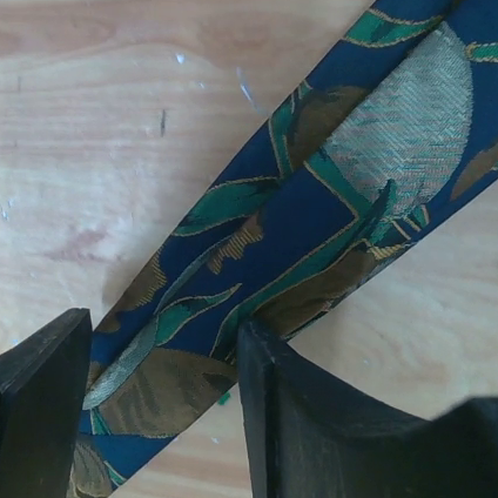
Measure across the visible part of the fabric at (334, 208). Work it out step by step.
True span: about 4.9 cm
Edges: (266, 123), (382, 267)
Span in pixels = sqrt((382 - 266)^2 + (267 - 123)^2) = 185 px
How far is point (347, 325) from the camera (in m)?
0.15
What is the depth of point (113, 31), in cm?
13.6
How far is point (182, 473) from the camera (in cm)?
17.7
